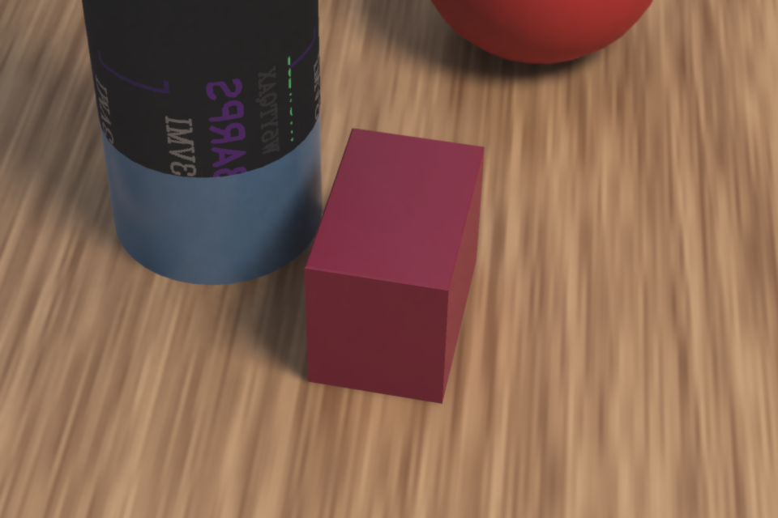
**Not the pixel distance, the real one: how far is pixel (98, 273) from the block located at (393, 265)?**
10.0 cm

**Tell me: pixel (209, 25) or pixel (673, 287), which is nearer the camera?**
pixel (209, 25)

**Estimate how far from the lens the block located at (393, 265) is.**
40.2 cm

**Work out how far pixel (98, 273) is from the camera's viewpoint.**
45.9 cm

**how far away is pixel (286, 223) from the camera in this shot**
45.2 cm

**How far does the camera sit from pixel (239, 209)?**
43.8 cm

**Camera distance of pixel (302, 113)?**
43.3 cm

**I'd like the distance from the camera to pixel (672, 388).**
43.2 cm

